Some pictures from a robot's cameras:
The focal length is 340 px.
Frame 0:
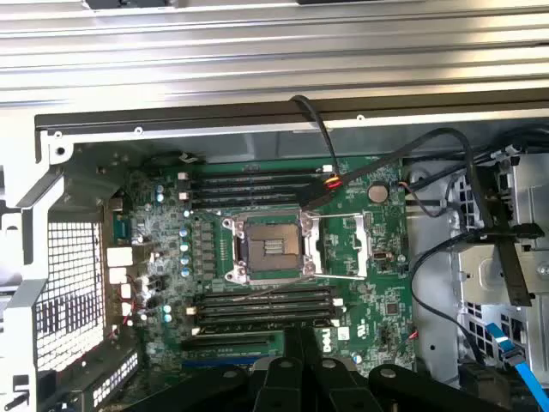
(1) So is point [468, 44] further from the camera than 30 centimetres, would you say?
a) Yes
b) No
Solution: a
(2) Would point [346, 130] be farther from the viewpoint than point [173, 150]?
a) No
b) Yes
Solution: a
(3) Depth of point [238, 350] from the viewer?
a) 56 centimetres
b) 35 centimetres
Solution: b
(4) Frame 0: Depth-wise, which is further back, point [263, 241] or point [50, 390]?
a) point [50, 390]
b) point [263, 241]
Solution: b
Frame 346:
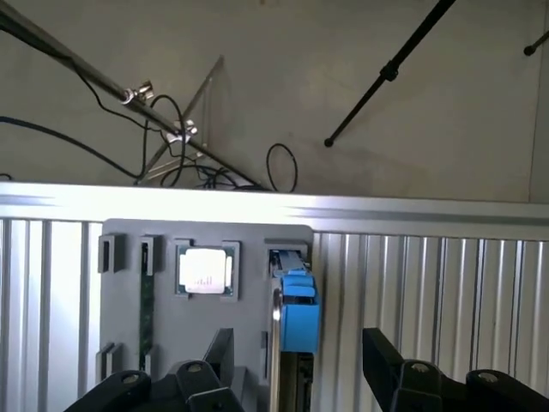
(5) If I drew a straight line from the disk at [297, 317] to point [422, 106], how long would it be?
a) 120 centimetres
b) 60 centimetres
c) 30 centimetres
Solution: a
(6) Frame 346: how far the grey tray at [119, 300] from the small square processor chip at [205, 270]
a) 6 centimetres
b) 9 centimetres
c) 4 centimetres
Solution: b
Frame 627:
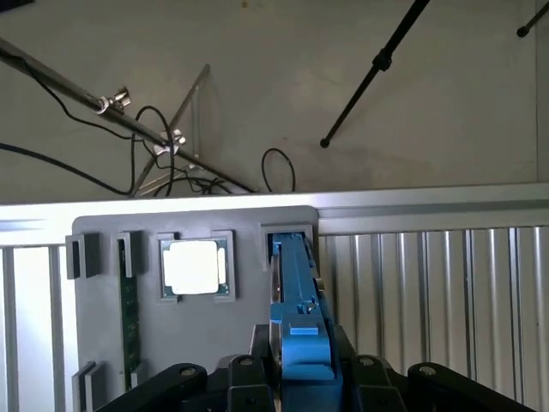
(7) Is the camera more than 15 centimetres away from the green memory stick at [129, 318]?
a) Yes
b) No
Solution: a
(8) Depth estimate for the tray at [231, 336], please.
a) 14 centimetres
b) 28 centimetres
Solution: b
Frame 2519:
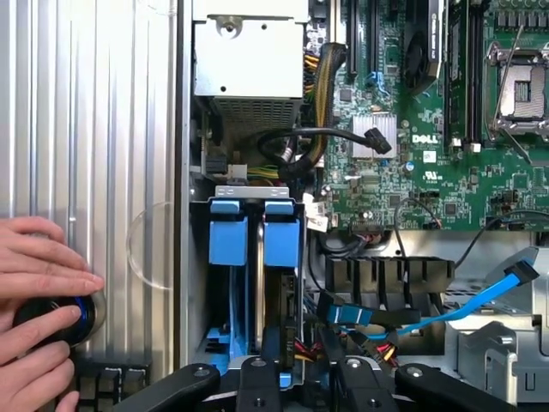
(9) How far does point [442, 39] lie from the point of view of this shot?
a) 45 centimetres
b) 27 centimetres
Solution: b
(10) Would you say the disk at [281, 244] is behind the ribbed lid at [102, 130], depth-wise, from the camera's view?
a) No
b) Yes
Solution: a
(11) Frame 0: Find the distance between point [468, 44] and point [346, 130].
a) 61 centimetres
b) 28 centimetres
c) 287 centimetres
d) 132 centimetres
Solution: b
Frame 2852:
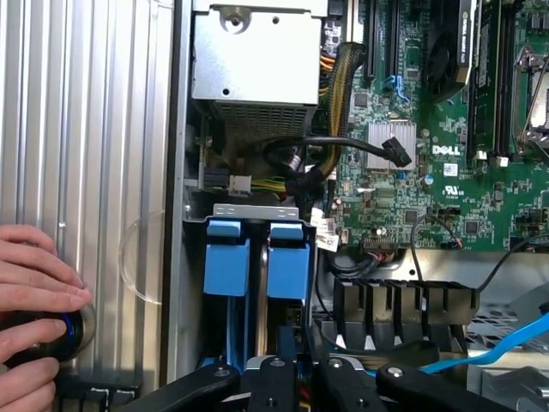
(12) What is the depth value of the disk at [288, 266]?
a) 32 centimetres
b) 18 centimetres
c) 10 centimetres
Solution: b
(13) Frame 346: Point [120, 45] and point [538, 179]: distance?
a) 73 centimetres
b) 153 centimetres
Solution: b
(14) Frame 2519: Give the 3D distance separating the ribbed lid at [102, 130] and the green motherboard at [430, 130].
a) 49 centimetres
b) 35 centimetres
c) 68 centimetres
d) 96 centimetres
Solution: b
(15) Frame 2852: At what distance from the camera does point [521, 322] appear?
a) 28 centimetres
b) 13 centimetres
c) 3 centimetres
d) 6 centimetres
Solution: a
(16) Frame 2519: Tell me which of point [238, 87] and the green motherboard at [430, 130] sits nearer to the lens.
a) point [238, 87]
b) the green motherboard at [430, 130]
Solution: a
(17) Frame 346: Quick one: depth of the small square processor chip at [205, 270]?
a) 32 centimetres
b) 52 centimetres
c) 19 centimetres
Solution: a
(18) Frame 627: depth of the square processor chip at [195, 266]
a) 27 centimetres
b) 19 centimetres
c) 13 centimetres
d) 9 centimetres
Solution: a
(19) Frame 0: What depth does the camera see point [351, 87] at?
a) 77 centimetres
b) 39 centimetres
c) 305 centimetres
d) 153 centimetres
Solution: b
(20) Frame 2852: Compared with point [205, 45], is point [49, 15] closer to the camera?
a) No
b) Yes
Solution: a
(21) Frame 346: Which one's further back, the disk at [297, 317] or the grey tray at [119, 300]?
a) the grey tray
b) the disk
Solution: a
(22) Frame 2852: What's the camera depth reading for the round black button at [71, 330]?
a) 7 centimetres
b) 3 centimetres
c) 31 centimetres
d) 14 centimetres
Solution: c
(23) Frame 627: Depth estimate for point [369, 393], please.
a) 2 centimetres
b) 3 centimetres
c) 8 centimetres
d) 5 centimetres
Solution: c
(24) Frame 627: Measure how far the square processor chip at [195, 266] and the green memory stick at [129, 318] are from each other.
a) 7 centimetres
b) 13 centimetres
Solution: a
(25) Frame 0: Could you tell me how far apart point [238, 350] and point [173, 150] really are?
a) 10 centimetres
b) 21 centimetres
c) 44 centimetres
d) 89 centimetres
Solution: b
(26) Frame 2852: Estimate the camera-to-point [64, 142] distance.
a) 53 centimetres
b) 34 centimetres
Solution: b
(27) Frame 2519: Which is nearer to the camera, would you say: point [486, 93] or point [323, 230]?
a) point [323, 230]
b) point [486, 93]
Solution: a
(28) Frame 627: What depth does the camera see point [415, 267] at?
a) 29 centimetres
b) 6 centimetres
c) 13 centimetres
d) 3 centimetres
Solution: a
